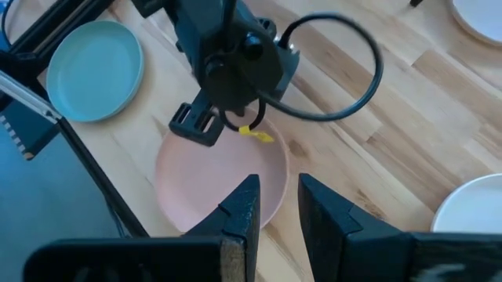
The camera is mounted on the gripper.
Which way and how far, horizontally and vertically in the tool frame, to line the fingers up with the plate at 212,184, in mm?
left: 77 mm; down: 138 mm
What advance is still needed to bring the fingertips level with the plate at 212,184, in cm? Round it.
24 cm
